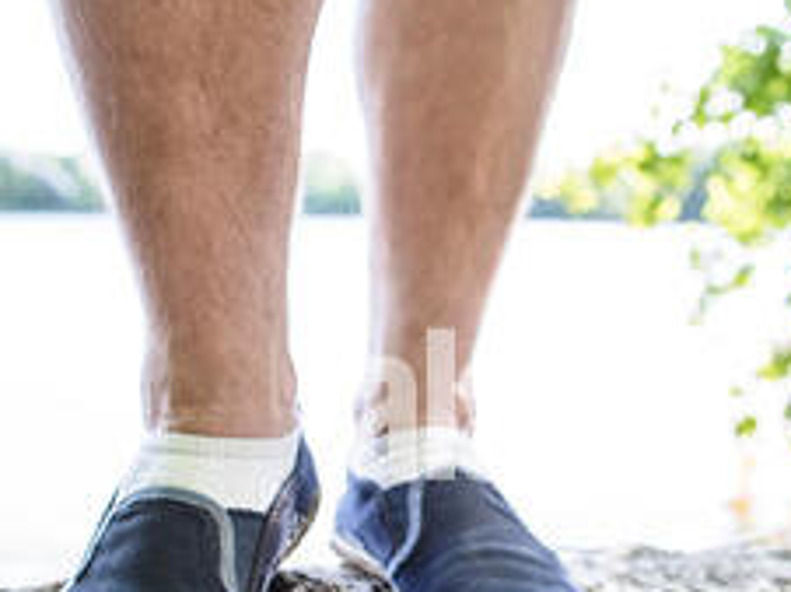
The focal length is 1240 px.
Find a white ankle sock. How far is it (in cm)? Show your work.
Location: (215, 467)
Edges: (131, 467), (292, 467)
Apparent size = 292 - 131 = 161 px
Real size ≈ 7.9 cm
Distance = focal length × real size / apparent size = 1240 × 7.9 / 161 = 60.8 cm
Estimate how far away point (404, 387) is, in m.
0.708
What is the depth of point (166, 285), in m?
0.568
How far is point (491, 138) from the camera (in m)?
0.678
